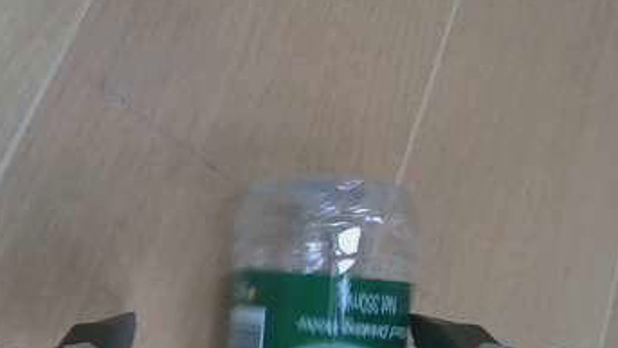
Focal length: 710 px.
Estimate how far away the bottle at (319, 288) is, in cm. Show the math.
Physical size ≈ 6.0 cm
Edges: (228, 282), (413, 295)
Apparent size = √((413 − 228)² + (295 − 282)²) = 185 px
Distance from the camera = focal length × physical size / apparent size = 710 × 6.0 / 185 = 23.0 cm
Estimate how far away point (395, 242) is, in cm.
22.0
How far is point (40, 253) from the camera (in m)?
0.223
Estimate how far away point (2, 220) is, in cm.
21.8
